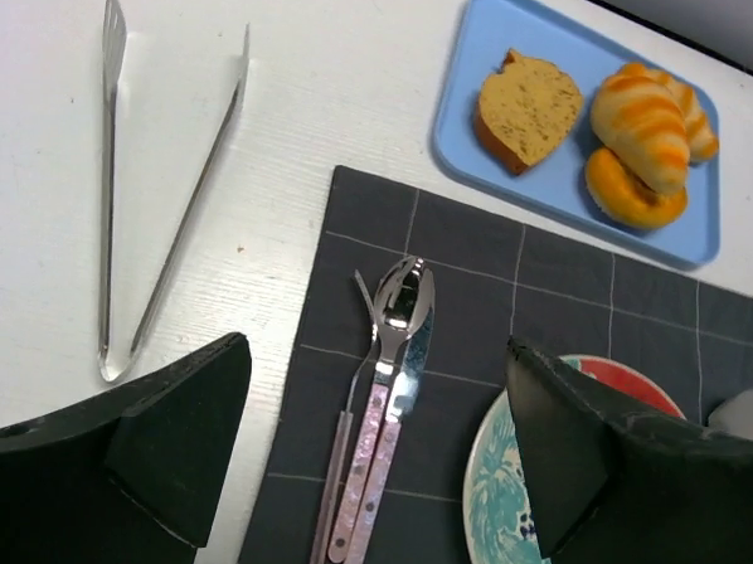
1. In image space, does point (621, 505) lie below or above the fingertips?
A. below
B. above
A
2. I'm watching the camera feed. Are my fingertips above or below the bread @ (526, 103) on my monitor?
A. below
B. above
A
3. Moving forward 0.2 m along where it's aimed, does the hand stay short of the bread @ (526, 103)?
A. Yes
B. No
A
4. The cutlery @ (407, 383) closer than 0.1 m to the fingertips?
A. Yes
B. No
B
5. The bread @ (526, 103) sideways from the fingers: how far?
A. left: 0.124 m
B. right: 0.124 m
B
